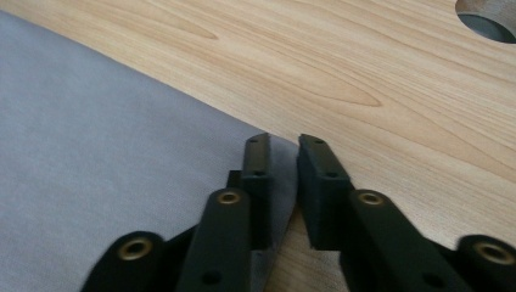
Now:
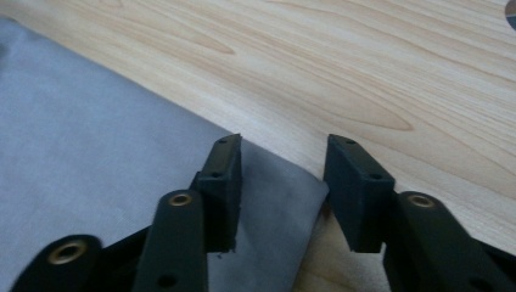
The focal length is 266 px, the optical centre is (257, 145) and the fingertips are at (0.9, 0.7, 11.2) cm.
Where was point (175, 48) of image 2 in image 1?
[159, 32]
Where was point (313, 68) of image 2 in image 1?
[292, 53]
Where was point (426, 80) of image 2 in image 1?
[392, 64]
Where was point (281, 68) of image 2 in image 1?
[262, 52]
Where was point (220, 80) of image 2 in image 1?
[205, 63]
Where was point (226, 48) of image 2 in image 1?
[210, 33]
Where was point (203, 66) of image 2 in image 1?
[187, 49]
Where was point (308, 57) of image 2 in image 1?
[287, 43]
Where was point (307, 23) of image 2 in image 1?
[285, 13]
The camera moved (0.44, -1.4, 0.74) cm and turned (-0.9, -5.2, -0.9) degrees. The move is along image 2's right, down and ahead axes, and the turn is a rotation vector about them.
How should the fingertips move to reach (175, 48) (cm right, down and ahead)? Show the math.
Match in image 1: (159, 32)
Lens distortion: small
Without the rotation = (159, 32) rotated by (0.9, 5.2, 0.9) degrees = (187, 29)
Shift in y = 29 − 48 = -19 px
Pixels from centre = 29 − 145 = -116 px
Depth = (focal length × move down − pixels from centre × move ahead) ÷ shift = (266 × (-1.4) − (-116) × 0.74) ÷ (-19) = (-372.4 − (-85.84)) ÷ (-19) = -286.56 ÷ (-19) = 15.1 cm
Right of the camera = (x − centre x) × depth ÷ focal length = (175 − 257) × 15.1 ÷ 266 = -4.7 cm
Down from the camera = (y − centre y) × depth ÷ focal length = (48 − 145) × 15.1 ÷ 266 = -5.5 cm
From the fingertips = (right, down, depth) − fingertips = (-4.7, -5.5, 15.1) − (0.9, 0.7, 11.2) = (-5.6, -6.2, 3.9) cm
Would closing now pinch that exact spot? no
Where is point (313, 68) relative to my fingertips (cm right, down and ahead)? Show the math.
Match in image 1: (292, 53)
Lens distortion: small
Without the rotation = (292, 53) rotated by (0.9, 5.2, 0.9) degrees = (319, 47)
Shift in y = 47 − 68 = -21 px
Pixels from centre = 47 − 145 = -98 px
Depth = (focal length × move down − pixels from centre × move ahead) ÷ shift = (266 × (-1.4) − (-98) × 0.74) ÷ (-21) = (-372.4 − (-72.52)) ÷ (-21) = -299.88 ÷ (-21) = 14.3 cm
Right of the camera = (x − centre x) × depth ÷ focal length = (313 − 257) × 14.3 ÷ 266 = 3.0 cm
Down from the camera = (y − centre y) × depth ÷ focal length = (68 − 145) × 14.3 ÷ 266 = -4.1 cm
From the fingertips = (right, down, depth) − fingertips = (3.0, -4.1, 14.3) − (0.9, 0.7, 11.2) = (2.1, -4.8, 3.1) cm
Would closing now pinch that exact spot? no
